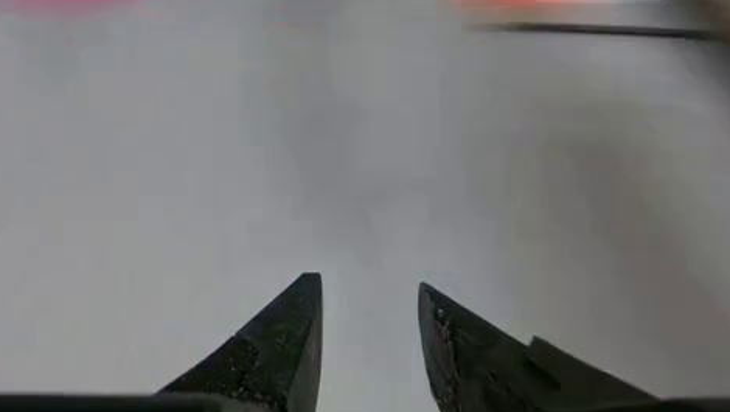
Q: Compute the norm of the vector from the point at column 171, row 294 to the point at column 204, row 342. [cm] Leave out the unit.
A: 3.2
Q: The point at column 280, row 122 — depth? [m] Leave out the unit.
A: 0.343
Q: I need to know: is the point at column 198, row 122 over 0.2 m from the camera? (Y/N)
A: Y
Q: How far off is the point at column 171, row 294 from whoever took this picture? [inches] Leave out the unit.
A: 9.7
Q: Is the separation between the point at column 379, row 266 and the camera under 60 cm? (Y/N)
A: Y
